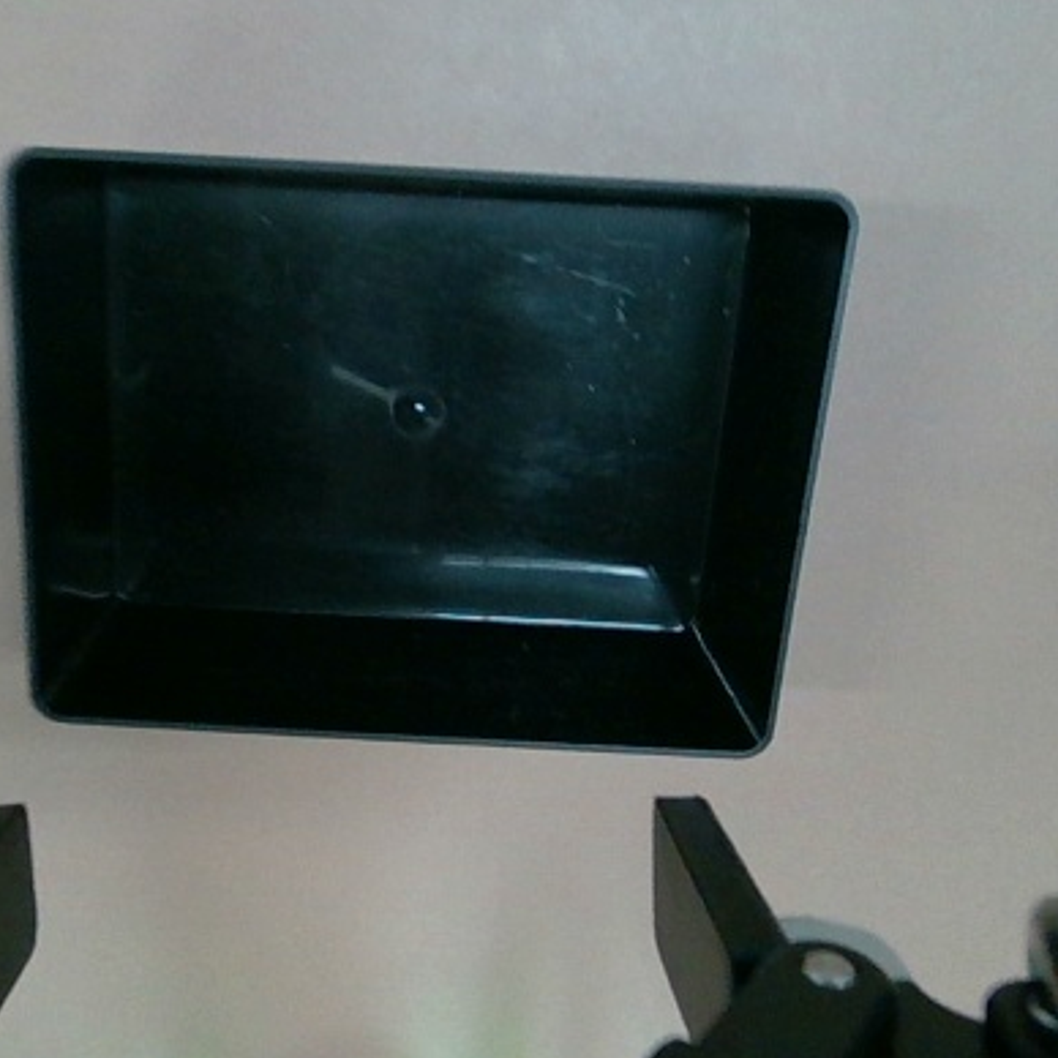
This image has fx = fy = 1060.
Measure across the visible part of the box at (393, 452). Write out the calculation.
Real size ≈ 32.4 cm
Edge pixels: (23, 433), (810, 474)
Size in the image = √((810 − 23)² + (474 − 433)²) = 788 px
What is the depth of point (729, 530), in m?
0.51
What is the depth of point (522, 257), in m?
0.50
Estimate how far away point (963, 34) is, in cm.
47.0
